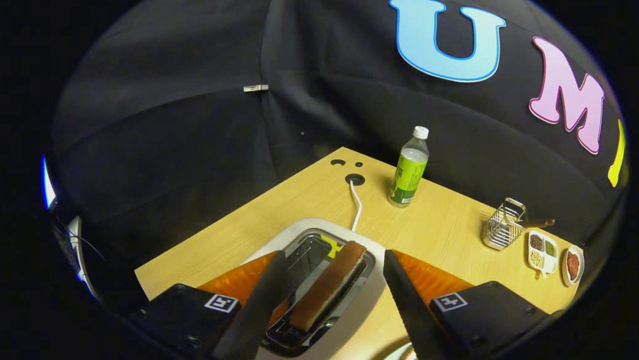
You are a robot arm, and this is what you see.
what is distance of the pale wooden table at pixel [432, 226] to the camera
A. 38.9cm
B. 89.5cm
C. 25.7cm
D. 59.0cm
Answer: A
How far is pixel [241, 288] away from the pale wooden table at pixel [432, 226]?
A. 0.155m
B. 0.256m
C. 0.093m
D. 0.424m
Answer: D
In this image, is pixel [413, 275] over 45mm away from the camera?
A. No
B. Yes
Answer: B
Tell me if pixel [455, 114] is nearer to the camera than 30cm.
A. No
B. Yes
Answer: A
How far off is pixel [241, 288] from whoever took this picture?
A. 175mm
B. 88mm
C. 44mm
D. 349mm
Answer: B
